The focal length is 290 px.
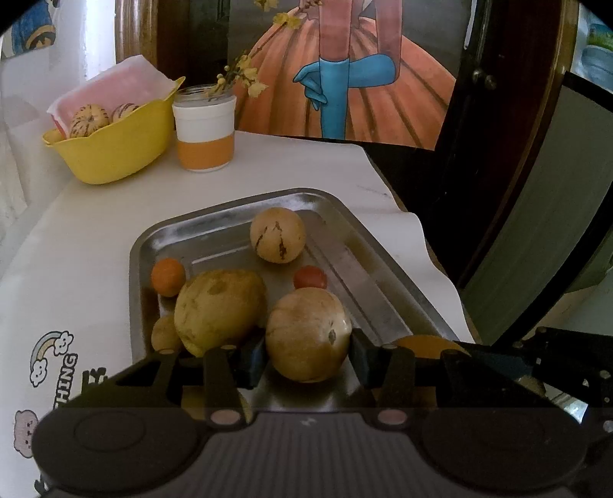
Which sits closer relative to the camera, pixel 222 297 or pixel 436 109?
pixel 222 297

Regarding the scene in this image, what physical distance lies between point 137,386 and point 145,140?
328 mm

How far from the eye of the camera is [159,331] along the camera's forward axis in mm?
159

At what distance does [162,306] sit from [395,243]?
0.711 ft

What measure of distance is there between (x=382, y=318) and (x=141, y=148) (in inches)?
13.15

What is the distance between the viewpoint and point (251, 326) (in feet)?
0.490

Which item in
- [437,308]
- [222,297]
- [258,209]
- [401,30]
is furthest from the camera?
[401,30]

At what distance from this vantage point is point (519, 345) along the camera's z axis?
13.3cm

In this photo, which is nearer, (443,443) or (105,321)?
(443,443)

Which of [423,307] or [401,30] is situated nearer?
[423,307]

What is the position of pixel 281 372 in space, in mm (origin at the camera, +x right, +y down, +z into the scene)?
(-13, 52, 130)

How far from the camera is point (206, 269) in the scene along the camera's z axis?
225mm

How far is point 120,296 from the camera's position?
7.70 inches

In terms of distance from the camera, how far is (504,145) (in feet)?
1.934

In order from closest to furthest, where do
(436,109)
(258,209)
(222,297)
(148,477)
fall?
(148,477) < (222,297) < (258,209) < (436,109)

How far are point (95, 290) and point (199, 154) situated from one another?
0.692 ft

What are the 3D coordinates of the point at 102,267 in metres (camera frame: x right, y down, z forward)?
(-0.190, 0.003, 0.212)

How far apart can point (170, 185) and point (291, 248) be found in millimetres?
203

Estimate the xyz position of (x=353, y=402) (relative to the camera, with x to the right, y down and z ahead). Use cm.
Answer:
(2.7, 8.4, 15.9)

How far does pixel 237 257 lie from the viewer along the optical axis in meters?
0.237

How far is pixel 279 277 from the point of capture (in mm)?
225

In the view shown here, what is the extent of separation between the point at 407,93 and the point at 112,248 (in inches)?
29.00

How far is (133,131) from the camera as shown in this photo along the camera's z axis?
0.260 m
